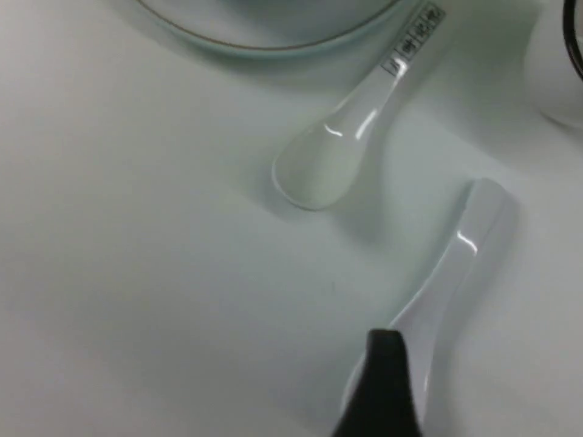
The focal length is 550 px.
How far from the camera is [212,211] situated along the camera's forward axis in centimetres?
27.6

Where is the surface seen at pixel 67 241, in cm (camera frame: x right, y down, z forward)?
(-10.8, 1.1, 27.7)

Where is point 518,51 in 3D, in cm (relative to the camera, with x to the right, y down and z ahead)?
(11.8, -8.7, 28.0)

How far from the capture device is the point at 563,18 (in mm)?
200

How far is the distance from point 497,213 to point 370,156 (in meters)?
0.07

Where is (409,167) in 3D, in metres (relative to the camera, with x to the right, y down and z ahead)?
(0.060, -0.026, 0.277)

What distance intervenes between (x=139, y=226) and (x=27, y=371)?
8.6 centimetres

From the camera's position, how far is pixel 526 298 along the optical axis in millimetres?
272

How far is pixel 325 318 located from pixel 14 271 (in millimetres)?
151

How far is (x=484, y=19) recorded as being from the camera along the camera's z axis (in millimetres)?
282

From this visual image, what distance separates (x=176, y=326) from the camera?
0.27 metres

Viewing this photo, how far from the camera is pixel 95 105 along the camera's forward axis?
0.28 m

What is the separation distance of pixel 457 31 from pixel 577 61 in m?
0.09

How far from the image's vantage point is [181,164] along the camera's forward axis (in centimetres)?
27.8

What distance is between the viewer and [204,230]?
27.6 centimetres

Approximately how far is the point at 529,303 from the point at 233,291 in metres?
0.15

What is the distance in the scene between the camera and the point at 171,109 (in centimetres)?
28.0

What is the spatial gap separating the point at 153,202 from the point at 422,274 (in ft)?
0.45
